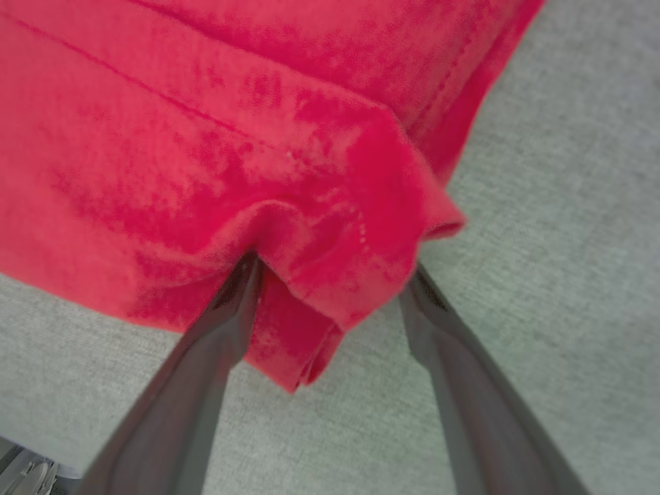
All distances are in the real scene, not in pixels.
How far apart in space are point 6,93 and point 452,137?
120mm

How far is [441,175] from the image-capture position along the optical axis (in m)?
0.084

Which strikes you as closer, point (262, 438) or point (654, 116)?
point (654, 116)

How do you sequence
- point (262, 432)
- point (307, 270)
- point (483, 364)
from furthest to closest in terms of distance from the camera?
1. point (262, 432)
2. point (307, 270)
3. point (483, 364)

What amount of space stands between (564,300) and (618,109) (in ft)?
0.167

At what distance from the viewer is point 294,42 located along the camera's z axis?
7.7 centimetres

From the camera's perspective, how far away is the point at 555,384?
107 mm

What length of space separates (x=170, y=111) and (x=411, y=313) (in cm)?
8.0

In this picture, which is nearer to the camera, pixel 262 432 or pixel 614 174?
pixel 614 174

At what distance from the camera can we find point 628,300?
95 mm

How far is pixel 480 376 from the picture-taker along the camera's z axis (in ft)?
0.221

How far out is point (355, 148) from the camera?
0.082 m

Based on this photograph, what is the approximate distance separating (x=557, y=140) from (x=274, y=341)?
9.2cm

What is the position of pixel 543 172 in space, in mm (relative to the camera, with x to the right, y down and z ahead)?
(53, -19, 84)

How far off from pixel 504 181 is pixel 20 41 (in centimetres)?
13.0

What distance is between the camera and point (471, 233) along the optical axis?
9.0 cm

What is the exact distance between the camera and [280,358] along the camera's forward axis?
103 millimetres

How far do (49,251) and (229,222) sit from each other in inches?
2.44

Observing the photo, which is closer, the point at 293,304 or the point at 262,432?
the point at 293,304

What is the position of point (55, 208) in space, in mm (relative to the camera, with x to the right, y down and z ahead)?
(-82, -12, 96)

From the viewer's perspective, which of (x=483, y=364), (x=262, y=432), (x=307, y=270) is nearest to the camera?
(x=483, y=364)

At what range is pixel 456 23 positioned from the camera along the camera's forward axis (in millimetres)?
71

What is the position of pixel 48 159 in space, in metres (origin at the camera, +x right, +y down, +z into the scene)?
(-0.081, -0.025, 0.092)
